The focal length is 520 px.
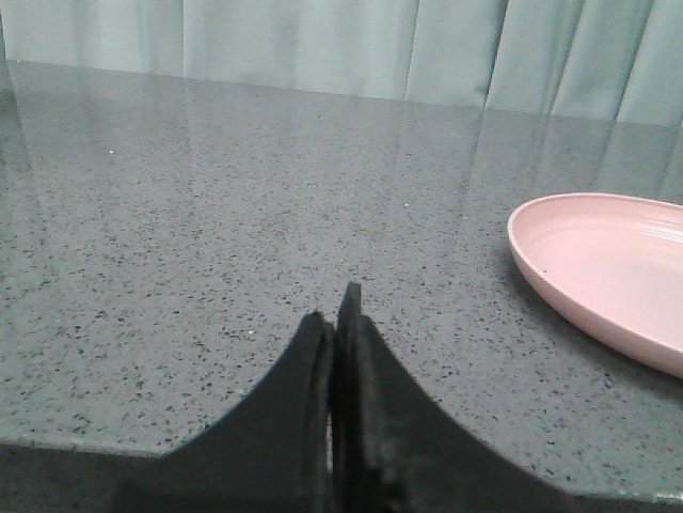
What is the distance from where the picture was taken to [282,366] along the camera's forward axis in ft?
0.30

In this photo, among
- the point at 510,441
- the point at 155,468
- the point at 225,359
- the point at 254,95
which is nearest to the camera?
the point at 155,468

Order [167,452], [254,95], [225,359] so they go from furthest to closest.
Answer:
1. [254,95]
2. [225,359]
3. [167,452]

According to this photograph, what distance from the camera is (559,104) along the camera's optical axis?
0.75 metres

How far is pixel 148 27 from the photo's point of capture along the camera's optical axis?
720mm

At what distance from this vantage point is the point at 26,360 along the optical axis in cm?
21.2

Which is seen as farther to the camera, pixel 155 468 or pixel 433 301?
pixel 433 301

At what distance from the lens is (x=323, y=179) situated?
0.43m

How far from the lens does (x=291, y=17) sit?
2.326 feet

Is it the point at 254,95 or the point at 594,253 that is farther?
the point at 254,95

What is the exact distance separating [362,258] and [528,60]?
0.54 m

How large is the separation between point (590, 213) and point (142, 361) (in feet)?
0.99

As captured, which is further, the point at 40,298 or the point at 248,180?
the point at 248,180

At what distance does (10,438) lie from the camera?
17.8 centimetres

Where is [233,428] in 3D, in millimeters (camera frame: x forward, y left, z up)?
(71, 15, -26)

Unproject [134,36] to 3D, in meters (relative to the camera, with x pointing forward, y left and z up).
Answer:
(0.727, 0.286, 0.270)

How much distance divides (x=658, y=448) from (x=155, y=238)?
0.27 meters

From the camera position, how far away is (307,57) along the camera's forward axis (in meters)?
0.73

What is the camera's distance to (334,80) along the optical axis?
2.441ft

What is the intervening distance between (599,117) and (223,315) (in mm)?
699

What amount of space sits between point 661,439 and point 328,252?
186 mm

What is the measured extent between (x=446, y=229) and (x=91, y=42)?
0.62 metres

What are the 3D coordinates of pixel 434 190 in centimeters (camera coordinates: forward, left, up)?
(42.8, -7.6, 3.4)
